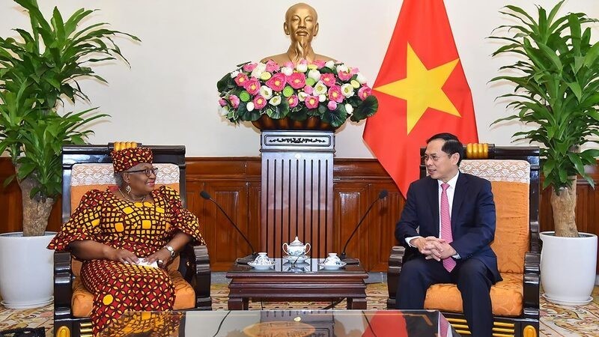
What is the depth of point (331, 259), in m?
3.047
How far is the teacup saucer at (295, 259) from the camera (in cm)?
312.1
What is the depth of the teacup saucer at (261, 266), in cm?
299.6
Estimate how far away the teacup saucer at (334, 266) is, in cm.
299.8
